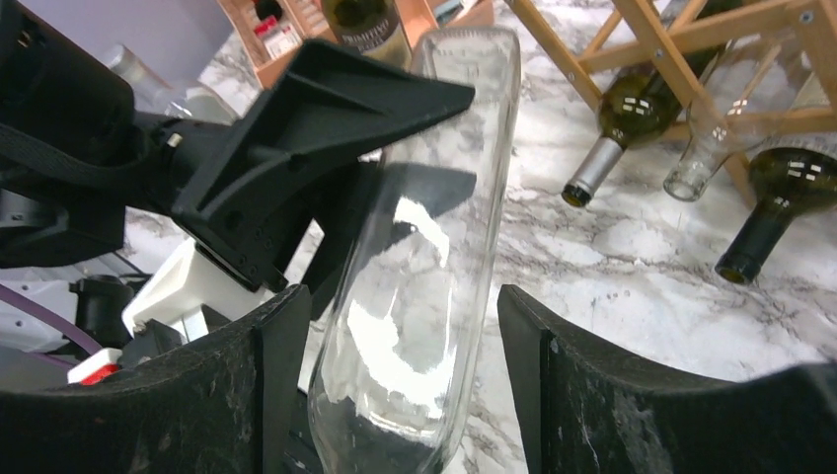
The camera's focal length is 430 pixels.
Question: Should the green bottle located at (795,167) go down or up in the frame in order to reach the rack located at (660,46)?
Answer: up

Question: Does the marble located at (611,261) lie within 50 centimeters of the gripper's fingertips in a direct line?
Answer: yes

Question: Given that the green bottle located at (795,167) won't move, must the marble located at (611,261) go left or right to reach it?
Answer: right

